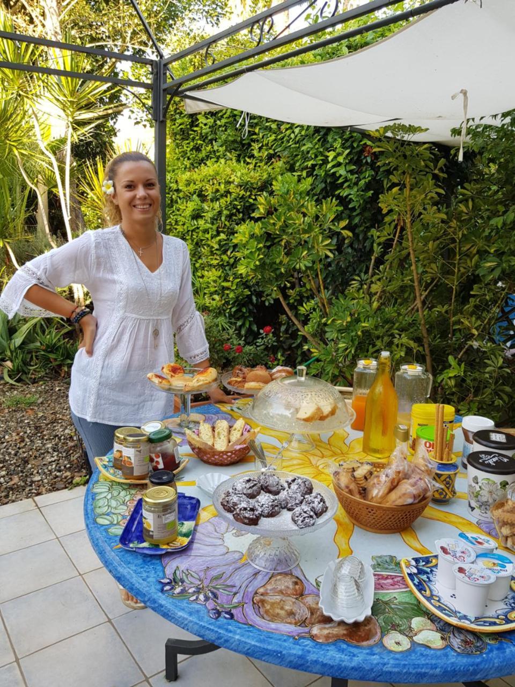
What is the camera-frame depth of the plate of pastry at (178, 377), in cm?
181.2
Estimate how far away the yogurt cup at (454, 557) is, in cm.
102.5
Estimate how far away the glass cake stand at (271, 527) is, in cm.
111.8
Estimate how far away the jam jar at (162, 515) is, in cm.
116.0
